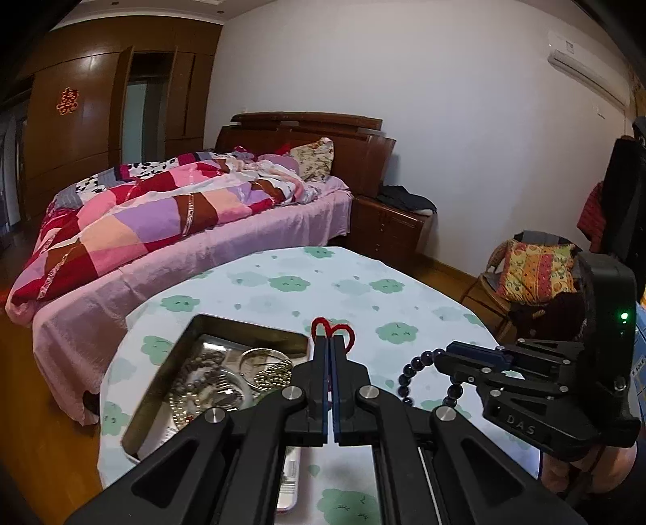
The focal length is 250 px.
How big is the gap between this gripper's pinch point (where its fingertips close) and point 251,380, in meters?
0.18

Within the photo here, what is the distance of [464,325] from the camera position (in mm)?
387

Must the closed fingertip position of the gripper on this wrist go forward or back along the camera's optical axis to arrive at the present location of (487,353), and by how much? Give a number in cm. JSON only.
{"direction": "forward", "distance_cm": 2.9}

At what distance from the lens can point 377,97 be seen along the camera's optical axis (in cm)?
160.1

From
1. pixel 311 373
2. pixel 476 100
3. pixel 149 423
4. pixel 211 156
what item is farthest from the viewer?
pixel 211 156

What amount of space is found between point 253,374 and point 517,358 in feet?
0.90

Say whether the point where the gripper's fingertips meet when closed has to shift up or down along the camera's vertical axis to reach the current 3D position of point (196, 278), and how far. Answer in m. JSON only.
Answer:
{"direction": "up", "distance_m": 0.035}

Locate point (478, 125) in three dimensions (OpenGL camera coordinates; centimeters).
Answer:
(111.5, 111.6, -130.7)

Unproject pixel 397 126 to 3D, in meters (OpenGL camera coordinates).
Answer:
(0.562, 1.189, -1.630)

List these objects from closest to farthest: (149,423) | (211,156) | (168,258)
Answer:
(149,423), (168,258), (211,156)

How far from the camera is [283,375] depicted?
272 mm

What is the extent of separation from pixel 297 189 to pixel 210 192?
0.51 metres

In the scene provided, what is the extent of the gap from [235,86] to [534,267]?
11.293 ft

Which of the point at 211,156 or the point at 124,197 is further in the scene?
the point at 211,156

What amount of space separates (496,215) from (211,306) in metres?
1.92

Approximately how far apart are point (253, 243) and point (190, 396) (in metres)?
0.92

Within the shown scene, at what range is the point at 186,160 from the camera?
1765 mm

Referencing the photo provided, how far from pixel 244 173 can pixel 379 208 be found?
0.91 m

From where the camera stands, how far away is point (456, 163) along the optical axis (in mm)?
1522

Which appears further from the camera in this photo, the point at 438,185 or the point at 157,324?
the point at 438,185

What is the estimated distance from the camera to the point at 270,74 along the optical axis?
1968 millimetres

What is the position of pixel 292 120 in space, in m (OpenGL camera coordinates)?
(-0.305, 1.453, -1.938)

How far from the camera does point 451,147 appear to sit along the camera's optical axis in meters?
1.49

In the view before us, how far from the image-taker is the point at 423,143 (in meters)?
1.59

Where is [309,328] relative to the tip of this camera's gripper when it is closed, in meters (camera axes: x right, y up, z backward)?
(-0.023, -0.038, -0.223)

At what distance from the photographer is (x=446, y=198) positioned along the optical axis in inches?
65.69

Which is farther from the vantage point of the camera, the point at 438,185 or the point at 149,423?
the point at 438,185
